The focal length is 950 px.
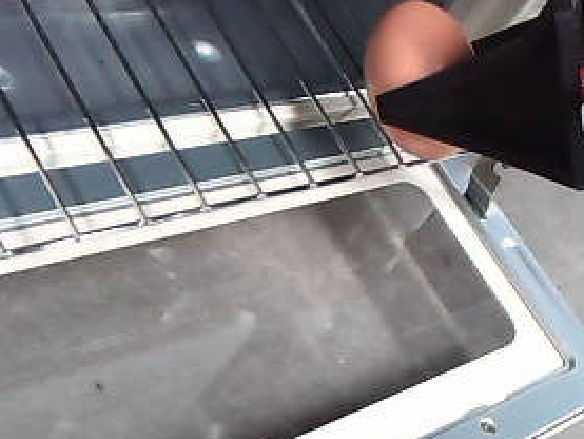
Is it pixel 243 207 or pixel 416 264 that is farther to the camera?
pixel 416 264

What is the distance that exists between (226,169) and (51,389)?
114 millimetres

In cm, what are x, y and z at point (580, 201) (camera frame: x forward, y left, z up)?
(55.2, -16.8, 1.1)

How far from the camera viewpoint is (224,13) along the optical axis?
475mm

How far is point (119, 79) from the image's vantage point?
1.386 ft

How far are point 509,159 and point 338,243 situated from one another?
133 mm

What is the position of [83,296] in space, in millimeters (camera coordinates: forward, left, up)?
(368, 79, -29)

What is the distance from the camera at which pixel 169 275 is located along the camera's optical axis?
0.392 meters

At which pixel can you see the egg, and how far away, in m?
[416, 47], 0.356 m

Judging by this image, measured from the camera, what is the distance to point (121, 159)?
37.4 cm

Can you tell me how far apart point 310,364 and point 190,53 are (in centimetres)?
15.4

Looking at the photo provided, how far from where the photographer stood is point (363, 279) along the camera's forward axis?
0.439m

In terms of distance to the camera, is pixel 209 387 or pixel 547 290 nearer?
pixel 209 387

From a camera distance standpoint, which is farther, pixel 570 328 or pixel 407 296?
pixel 407 296

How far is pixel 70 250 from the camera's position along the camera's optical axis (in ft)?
1.123

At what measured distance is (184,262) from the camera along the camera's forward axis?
39.9cm

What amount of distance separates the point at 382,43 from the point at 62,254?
140mm

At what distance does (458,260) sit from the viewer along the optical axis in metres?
0.475
